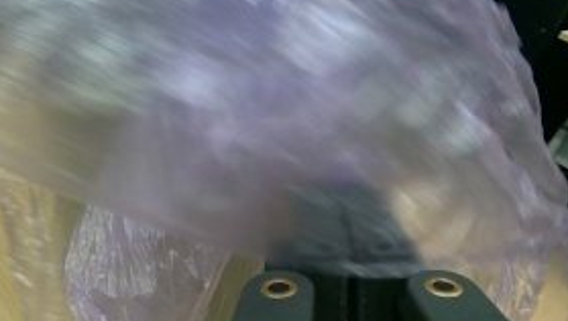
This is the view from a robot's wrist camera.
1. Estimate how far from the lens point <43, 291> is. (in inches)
~11.0 inches
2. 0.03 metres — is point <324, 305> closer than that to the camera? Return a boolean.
false
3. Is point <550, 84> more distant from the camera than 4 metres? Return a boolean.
false
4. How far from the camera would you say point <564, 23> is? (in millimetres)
~1451 millimetres
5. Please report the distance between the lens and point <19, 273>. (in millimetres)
~287 millimetres
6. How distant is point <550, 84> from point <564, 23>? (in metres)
~0.244 metres
